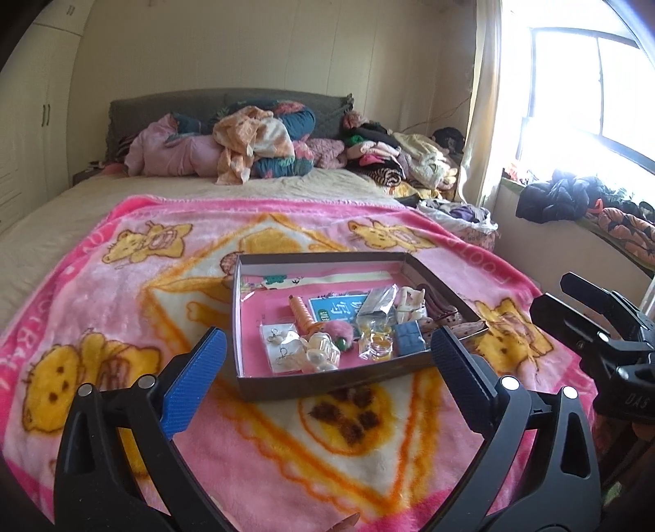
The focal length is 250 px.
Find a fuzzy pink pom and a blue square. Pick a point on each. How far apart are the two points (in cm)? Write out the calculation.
Fuzzy pink pom: at (340, 332), depth ≈ 25.7 cm
Blue square: at (409, 338), depth ≈ 26.4 cm
Difference across the image ≈ 8.0 cm
Depth difference = 26.4 - 25.7 = 0.7 cm
Total distance = √(difference across the image² + depth difference²) = √(8.0² + 0.7²) = 8.0 cm
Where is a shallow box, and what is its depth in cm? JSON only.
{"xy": [315, 387], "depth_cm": 20.9}
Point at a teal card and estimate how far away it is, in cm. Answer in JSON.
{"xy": [338, 309], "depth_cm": 33.6}
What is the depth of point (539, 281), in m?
1.22
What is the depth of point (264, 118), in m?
1.12
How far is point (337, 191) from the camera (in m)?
1.06
